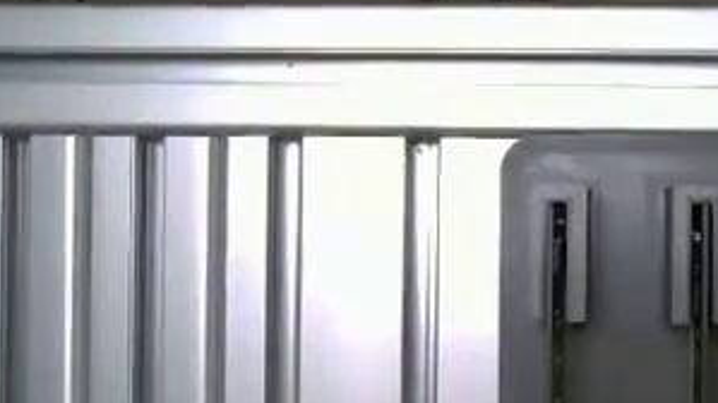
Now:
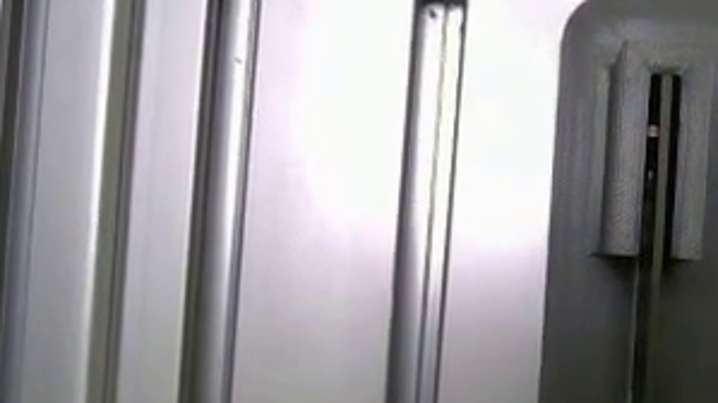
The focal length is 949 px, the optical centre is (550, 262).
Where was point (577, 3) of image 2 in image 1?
[510, 143]
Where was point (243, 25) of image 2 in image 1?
[293, 171]
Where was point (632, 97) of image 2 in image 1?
[535, 220]
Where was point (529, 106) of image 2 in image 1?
[484, 216]
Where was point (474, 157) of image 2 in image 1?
[448, 253]
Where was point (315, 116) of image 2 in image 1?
[342, 231]
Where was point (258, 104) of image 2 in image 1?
[304, 225]
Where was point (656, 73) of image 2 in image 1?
[550, 203]
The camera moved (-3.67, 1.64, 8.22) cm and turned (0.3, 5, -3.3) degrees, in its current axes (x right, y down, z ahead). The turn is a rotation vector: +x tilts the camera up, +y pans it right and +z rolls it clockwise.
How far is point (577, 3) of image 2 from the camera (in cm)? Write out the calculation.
In image 1: (510, 143)
Lens distortion: small
Without the rotation = (510, 143) rotated by (-0.3, -5, 3.3) degrees = (433, 143)
Disparity in x = 433 - 577 = -144 px
Pixels from centre = 433 - 550 = -117 px
Depth = (focal length * move right - pixels from centre * move ahead) / disparity = (949 * (-3.67) - (-117) * 8.22) / (-144) = (-3482.83 - (-961.74)) / (-144) = -2521.09 / (-144) = 17.5 cm
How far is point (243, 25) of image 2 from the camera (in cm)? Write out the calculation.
In image 1: (293, 171)
Lens distortion: small
Without the rotation = (293, 171) rotated by (-0.3, -5, 3.3) degrees = (208, 156)
Disparity in y = 156 - 25 = 131 px
Pixels from centre = 156 - 262 = -106 px
Depth = (focal length * move down - pixels from centre * move ahead) / disparity = (949 * 1.64 - (-106) * 8.22) / 131 = (1556.36 - (-871.32)) / 131 = 2427.68 / 131 = 18.5 cm
